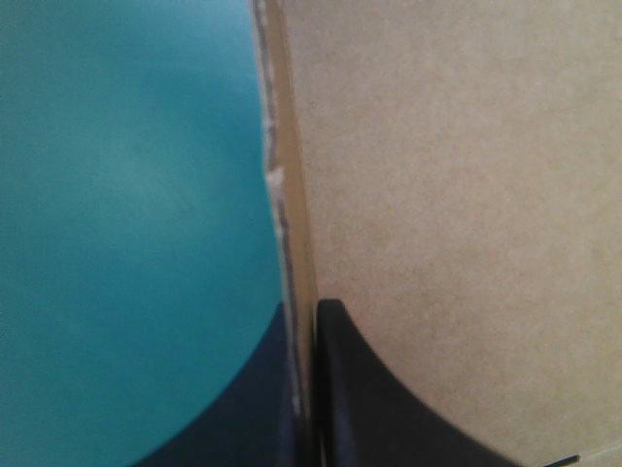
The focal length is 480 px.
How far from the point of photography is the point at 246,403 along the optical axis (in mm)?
74

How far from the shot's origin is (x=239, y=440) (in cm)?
6.4

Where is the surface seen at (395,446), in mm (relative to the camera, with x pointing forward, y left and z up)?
(61, -11, -30)

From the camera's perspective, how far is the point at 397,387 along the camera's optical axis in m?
0.08

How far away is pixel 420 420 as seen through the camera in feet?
0.22

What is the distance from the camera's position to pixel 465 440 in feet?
0.21

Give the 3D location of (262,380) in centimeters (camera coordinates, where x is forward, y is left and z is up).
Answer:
(8.1, 0.7, -2.9)

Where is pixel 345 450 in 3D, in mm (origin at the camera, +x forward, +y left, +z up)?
(63, -5, -31)

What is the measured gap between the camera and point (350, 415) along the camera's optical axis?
70 mm

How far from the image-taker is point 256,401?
75 mm

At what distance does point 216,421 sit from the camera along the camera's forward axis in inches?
2.72

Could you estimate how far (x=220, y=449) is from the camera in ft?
0.20
